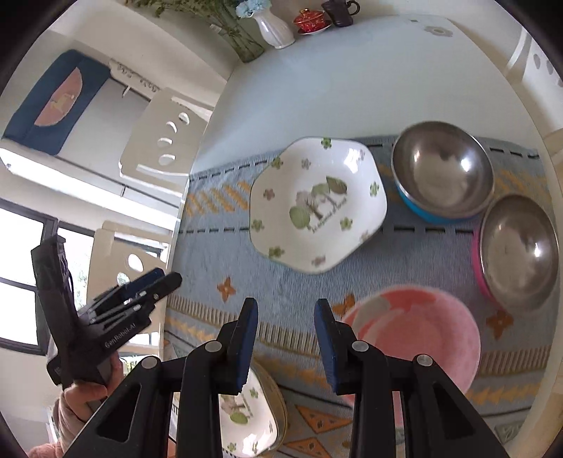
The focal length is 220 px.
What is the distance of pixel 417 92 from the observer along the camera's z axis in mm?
239

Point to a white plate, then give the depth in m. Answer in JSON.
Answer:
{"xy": [316, 203], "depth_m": 0.283}

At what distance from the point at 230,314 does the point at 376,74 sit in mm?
511

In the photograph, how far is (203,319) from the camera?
35.6 cm

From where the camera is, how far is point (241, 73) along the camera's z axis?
1.734ft

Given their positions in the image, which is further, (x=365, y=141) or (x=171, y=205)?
(x=171, y=205)

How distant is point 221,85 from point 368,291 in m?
0.771

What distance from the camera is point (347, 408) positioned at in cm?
21.0

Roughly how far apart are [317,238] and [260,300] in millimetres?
120

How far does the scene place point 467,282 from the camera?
6.94 inches

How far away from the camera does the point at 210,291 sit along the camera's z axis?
362 mm

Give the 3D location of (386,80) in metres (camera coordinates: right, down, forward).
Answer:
(0.186, -0.306, 0.271)

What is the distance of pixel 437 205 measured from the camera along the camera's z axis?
195 millimetres

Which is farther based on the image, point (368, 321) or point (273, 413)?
point (273, 413)

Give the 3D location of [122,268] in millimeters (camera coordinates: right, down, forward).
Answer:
(-443, 51, 477)

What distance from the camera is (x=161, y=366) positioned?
0.062 meters

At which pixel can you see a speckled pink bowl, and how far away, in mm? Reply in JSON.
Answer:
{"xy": [418, 334], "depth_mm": 190}

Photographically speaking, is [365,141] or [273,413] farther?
[365,141]

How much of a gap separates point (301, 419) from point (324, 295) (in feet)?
0.599
